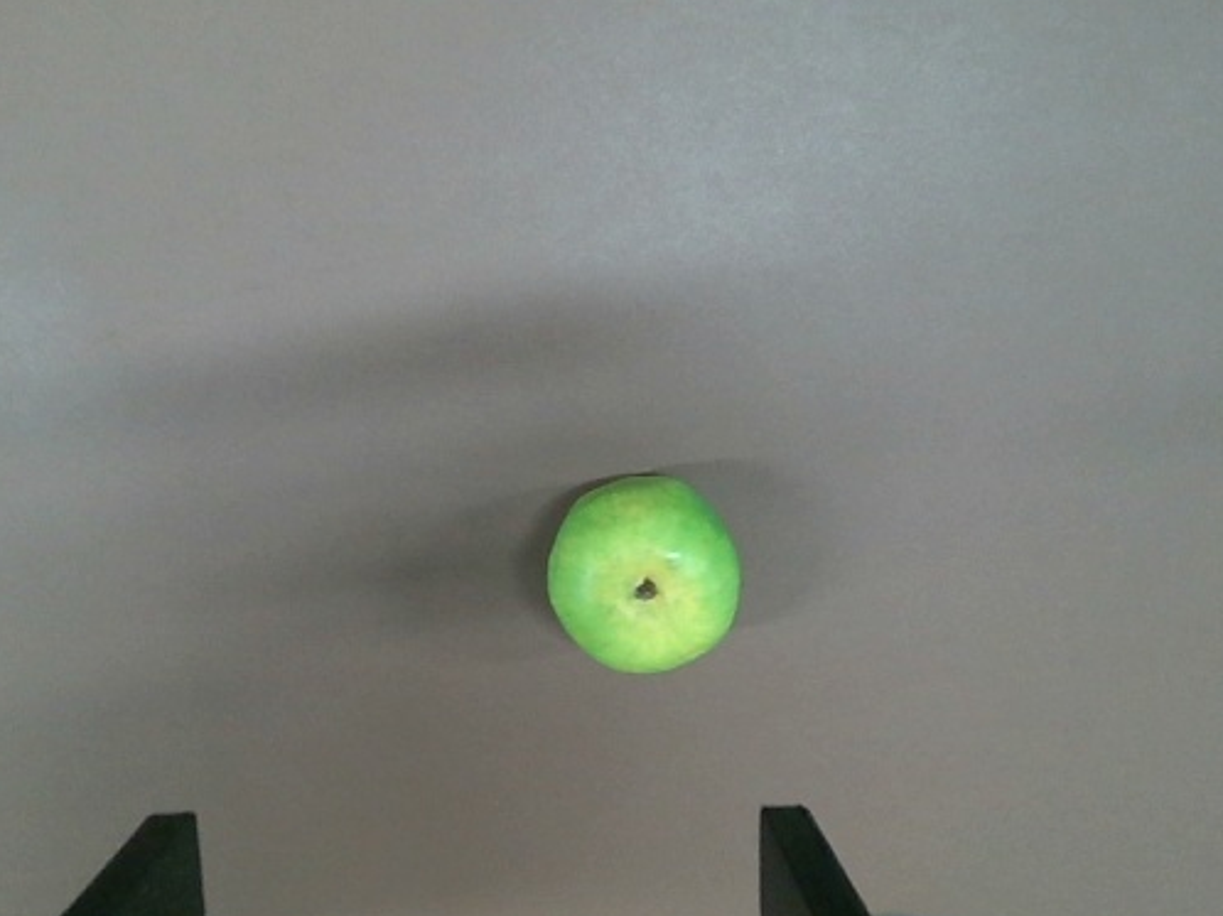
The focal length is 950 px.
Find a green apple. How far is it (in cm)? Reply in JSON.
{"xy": [644, 561], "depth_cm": 36.4}
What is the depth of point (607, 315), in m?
0.41
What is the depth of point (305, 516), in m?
0.44
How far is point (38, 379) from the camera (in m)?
0.43
